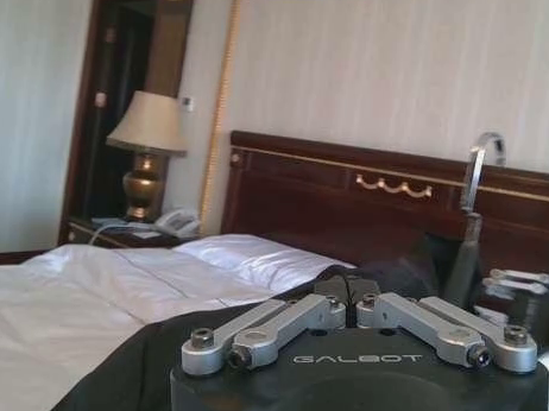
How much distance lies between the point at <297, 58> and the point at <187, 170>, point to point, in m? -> approx 0.985 m
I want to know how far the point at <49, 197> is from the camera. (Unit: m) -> Roughly 3.738 m from the viewpoint.
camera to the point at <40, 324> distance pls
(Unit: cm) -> 121.6 cm from the camera.
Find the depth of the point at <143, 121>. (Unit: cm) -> 260.4 cm.
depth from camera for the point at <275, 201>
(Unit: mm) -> That's 2378 mm.
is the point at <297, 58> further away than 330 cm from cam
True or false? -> False.
